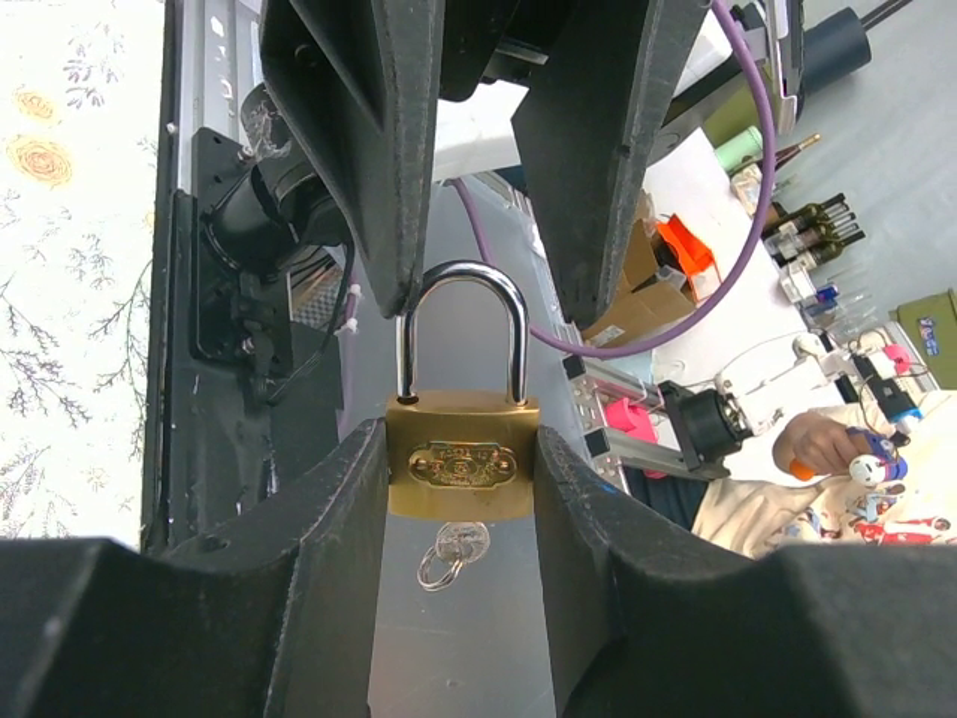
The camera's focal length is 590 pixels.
1. Estimate the distance that separates the steel shackle at <459, 269> and the brass padlock at <459, 445>. [mm]
42 millimeters
2. The brass padlock — how wide is it in reality in mm?
30 millimeters
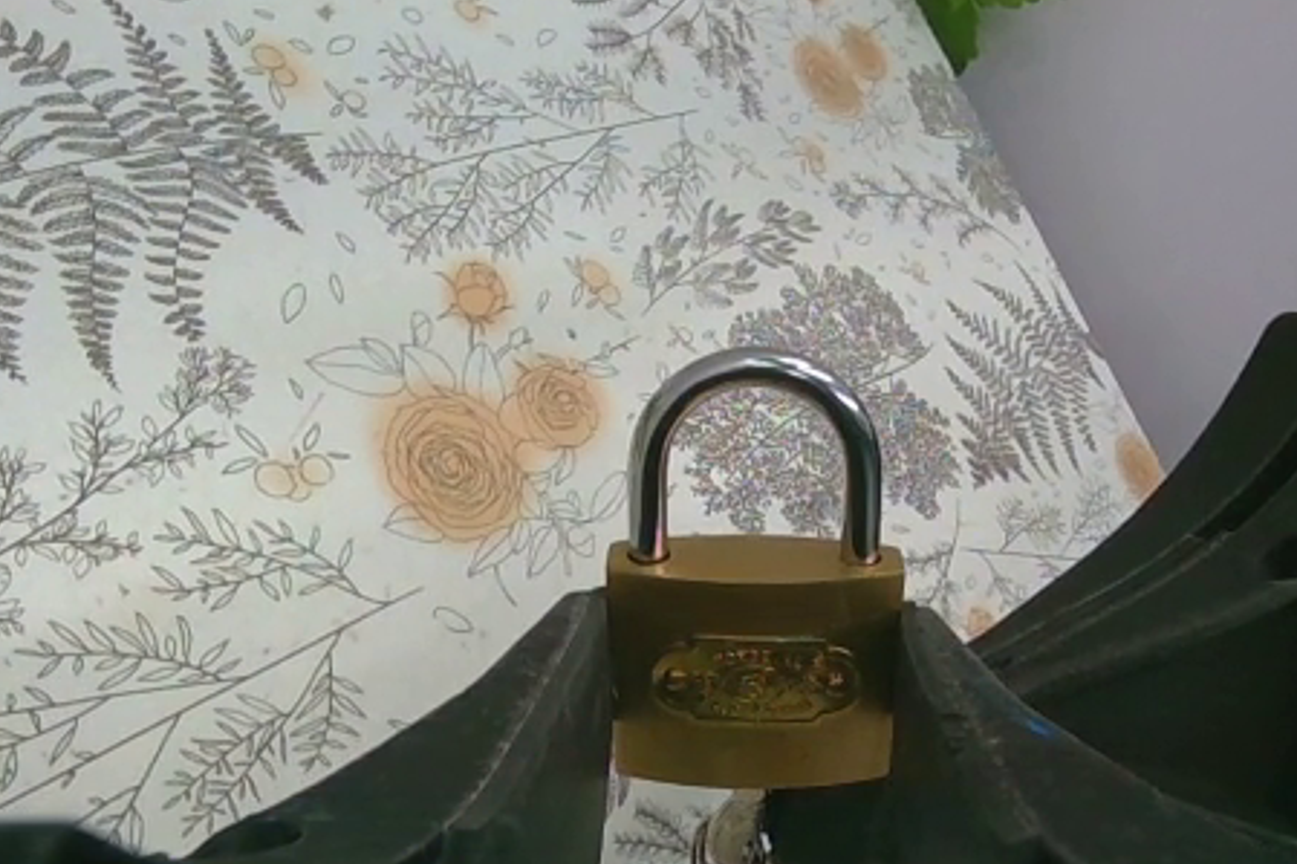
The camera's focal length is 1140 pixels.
3. Estimate the distance that separates the steel shackle at <746, 368> and the brass padlock at <752, 642>. [mm]
32 millimeters
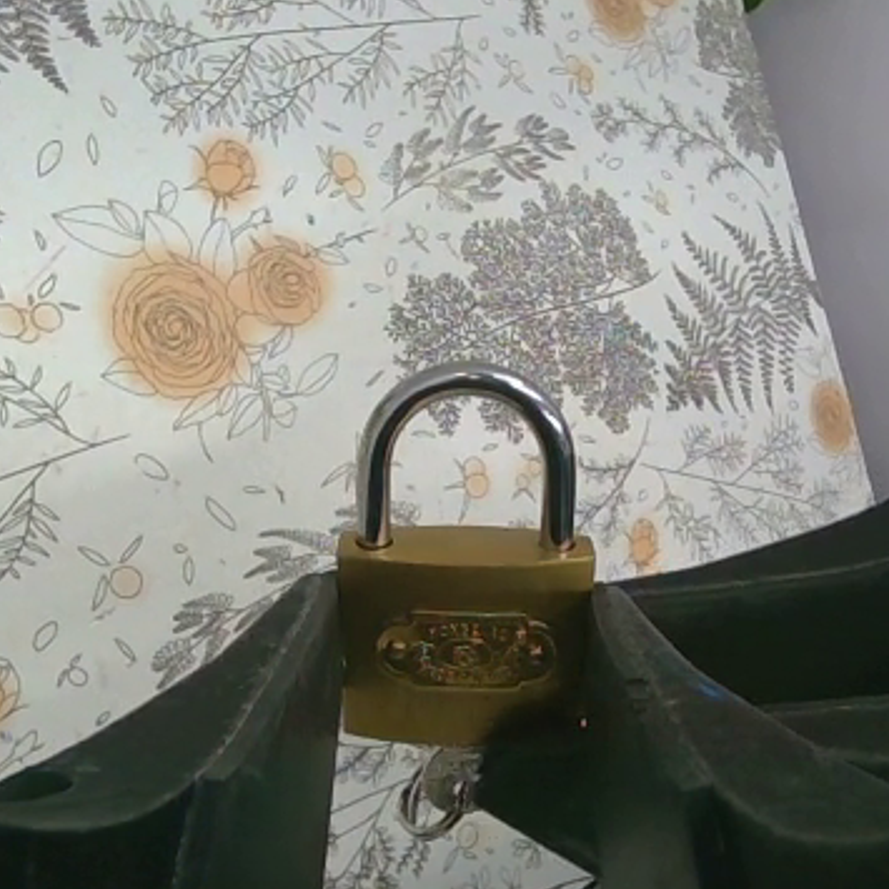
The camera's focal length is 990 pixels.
4. Estimate the distance that separates the steel shackle at <497, 381> and the brass padlock at <462, 617>. [mm]
33 millimeters
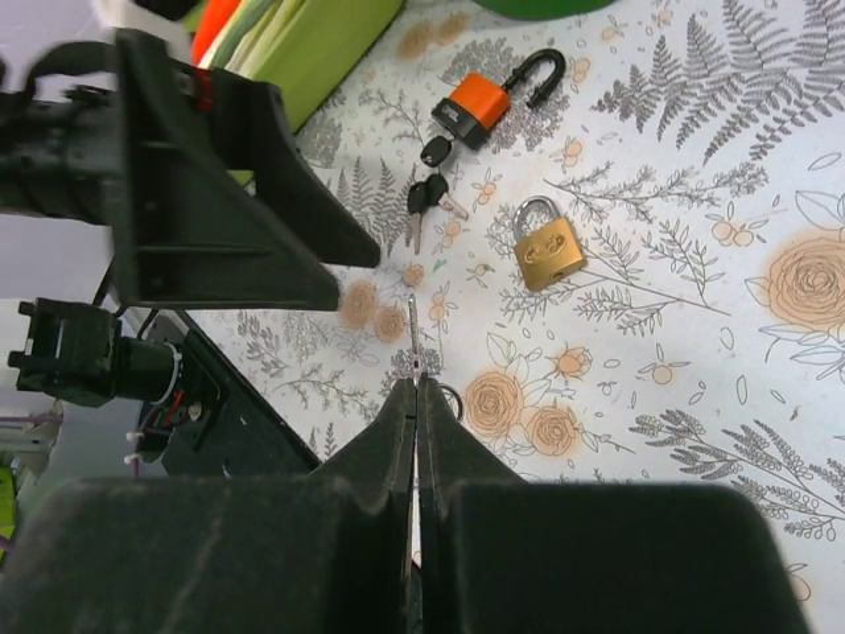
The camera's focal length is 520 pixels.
5. Estimate the distance that separates the key at <439, 185> and the brass padlock at <549, 254>. [mm]
117 millimeters
